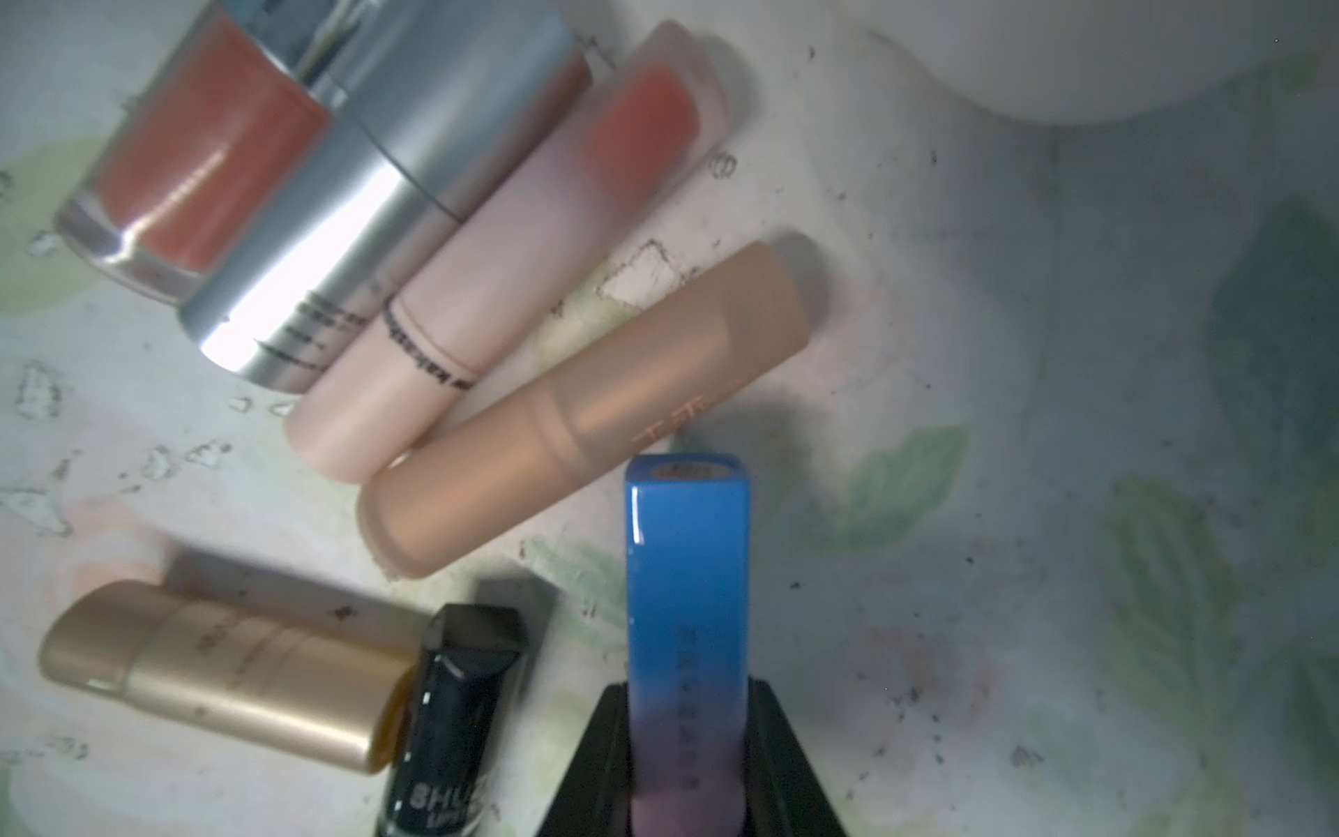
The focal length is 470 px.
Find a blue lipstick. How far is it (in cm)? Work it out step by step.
Position in the image: (687, 579)
Edges: (628, 645), (747, 645)
Span in the image = 747 - 628 = 119 px
Physical span ~ 1.8 cm
Distance = focal length * physical span / span in the image = 470 * 1.8 / 119 = 7.1 cm
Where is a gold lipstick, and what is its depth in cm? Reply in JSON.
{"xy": [217, 674], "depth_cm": 8.8}
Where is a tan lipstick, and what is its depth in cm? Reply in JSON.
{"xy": [579, 427], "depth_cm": 8.1}
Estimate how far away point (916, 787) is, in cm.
10.9
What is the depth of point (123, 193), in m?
0.073
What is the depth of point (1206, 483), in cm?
9.8
